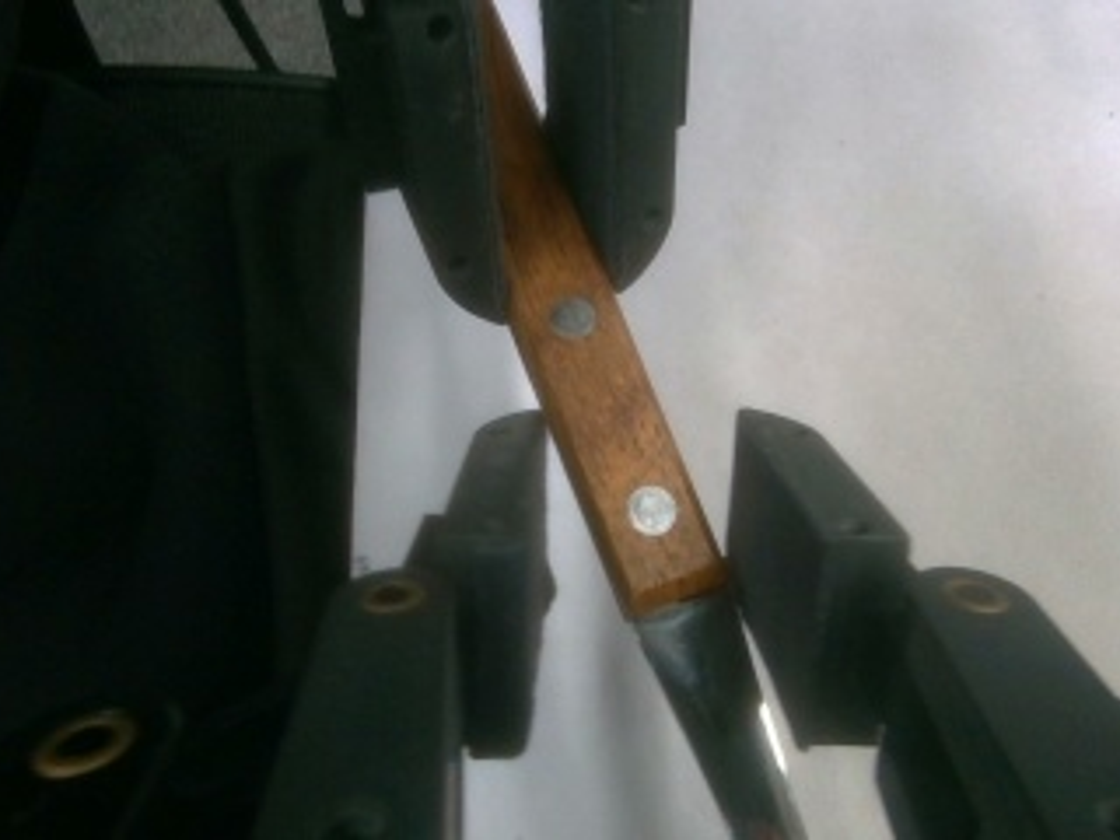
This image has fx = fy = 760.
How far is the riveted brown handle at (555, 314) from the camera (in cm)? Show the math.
Actual size ≈ 1.3 cm
Edges: (514, 331), (612, 292)
Size in pixels = √((612 − 514)² + (331 − 292)²) = 105 px
Depth = focal length × actual size / size in pixels = 760 × 1.3 / 105 = 9.4 cm
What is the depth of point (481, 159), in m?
0.086
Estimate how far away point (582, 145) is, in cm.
9.4
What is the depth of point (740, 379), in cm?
15.3
